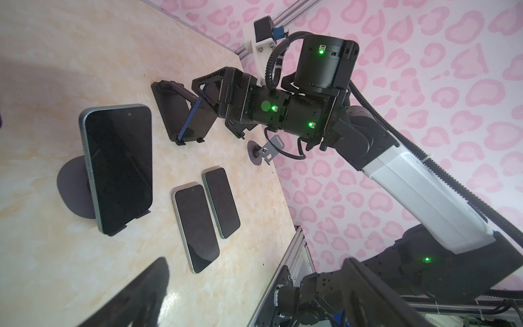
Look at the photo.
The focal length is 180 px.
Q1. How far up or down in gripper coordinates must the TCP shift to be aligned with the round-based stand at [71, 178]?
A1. down: 3.1 centimetres

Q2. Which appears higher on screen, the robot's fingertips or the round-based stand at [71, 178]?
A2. the round-based stand at [71, 178]

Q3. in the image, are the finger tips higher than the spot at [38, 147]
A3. no

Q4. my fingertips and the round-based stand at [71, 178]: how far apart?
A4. 26.7 centimetres

